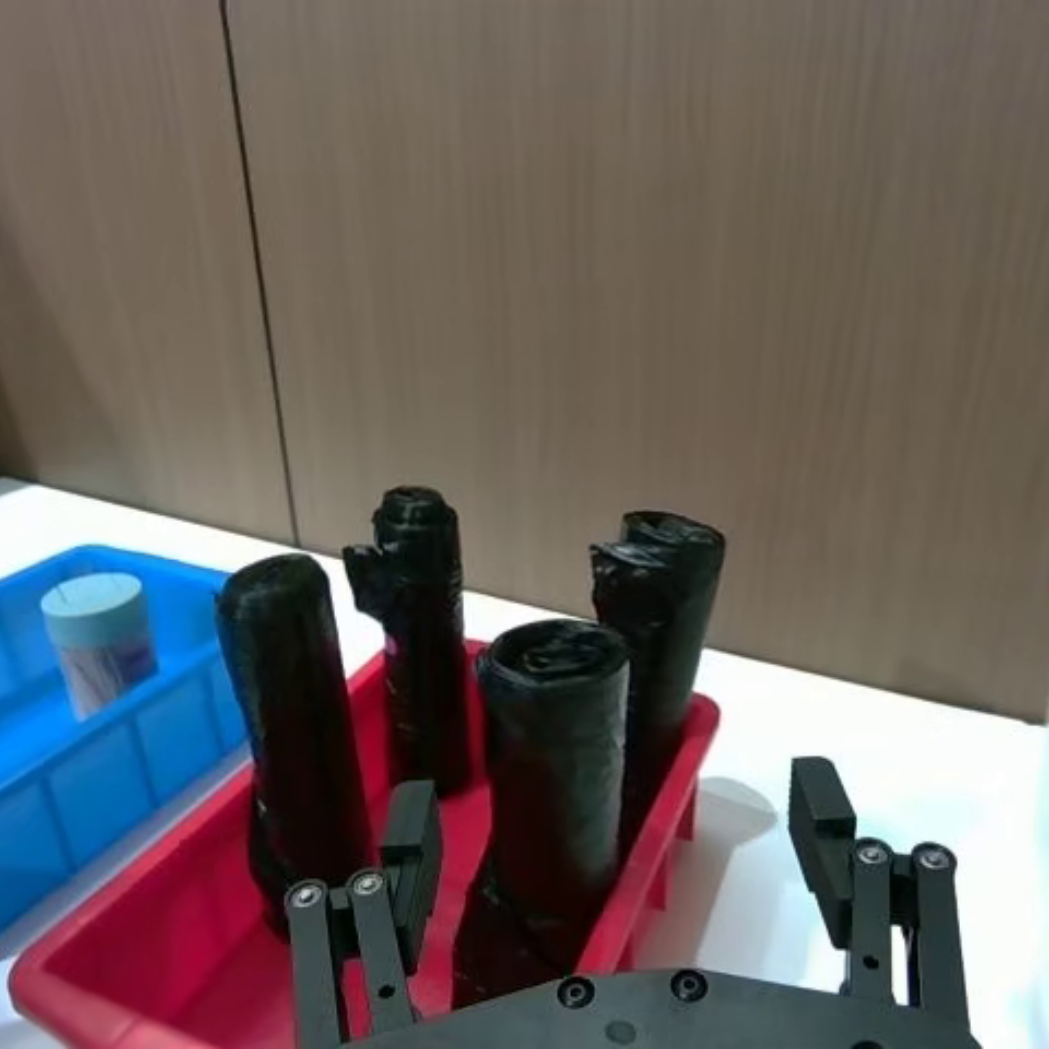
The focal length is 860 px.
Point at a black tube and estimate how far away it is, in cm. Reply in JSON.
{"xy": [309, 831], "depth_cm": 33.9}
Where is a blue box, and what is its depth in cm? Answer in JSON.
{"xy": [18, 792], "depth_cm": 35.5}
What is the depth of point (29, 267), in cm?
73.7
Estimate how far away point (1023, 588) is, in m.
0.49
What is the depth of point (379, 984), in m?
0.12
